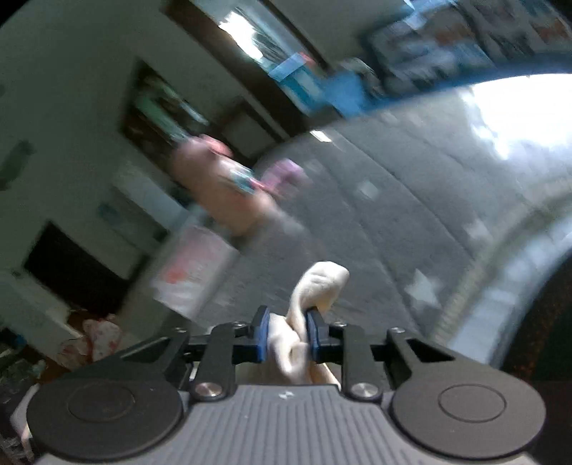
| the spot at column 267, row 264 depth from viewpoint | 1 ft |
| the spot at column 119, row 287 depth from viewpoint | 12 ft |
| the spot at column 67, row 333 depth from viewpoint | 9 ft |
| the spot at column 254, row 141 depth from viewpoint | 9 ft |
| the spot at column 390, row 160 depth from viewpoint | 1 ft |
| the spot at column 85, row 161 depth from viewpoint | 11 ft |
